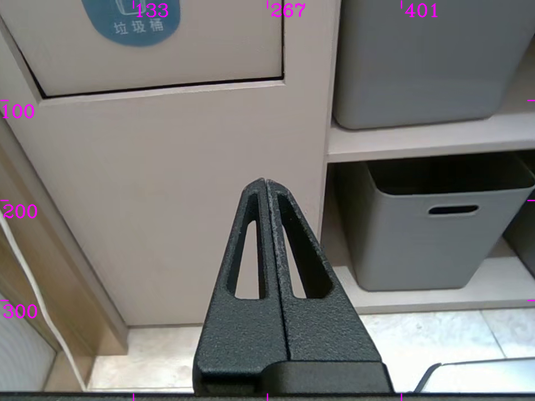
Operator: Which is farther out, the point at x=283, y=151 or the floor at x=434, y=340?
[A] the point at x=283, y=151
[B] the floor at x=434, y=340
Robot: [B]
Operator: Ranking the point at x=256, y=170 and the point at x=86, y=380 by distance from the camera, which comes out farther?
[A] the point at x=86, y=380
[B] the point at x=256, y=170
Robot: [A]
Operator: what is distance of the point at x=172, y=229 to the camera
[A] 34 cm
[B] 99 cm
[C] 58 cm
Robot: [C]
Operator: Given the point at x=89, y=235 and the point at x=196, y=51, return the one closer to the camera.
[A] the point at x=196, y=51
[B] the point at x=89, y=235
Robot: [A]
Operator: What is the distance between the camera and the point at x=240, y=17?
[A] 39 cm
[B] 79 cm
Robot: [A]
